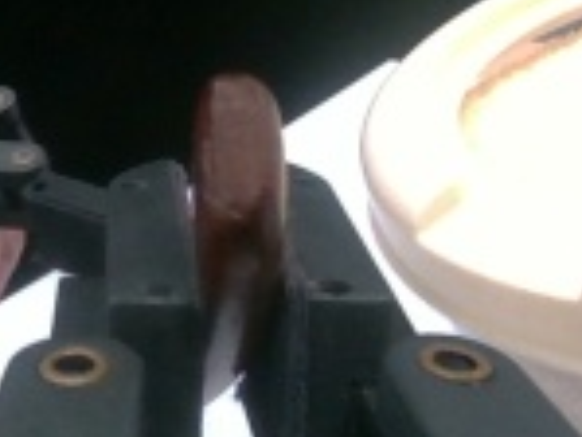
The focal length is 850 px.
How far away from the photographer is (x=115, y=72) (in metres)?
1.273

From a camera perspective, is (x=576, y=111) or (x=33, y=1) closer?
(x=576, y=111)

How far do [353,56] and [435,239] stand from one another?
137.4 centimetres

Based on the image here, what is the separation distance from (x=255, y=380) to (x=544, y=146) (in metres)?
0.150

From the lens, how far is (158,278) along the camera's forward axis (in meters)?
0.082

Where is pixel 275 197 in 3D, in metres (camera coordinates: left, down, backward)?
(0.002, -0.002, -0.083)

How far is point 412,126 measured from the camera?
0.755 feet

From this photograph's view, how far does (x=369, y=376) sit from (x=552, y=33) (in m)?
0.224

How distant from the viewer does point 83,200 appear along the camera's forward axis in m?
0.182

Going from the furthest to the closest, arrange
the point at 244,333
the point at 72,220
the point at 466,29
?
the point at 466,29
the point at 72,220
the point at 244,333

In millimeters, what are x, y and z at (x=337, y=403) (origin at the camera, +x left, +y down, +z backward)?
(-4, 17, -81)

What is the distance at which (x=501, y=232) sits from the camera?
18.6 centimetres

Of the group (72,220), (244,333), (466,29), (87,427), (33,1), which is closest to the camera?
(87,427)

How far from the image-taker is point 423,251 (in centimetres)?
19.4

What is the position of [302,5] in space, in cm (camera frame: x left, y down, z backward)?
(-1.5, -35.8, -144.0)

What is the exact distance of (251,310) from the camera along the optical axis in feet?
0.281

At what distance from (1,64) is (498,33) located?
3.346 feet

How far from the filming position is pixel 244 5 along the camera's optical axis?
137.2 cm

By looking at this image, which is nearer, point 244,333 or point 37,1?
point 244,333

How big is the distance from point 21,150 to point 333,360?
129 millimetres

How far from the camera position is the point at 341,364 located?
8.0 centimetres

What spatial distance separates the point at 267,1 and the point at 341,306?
136.8 centimetres
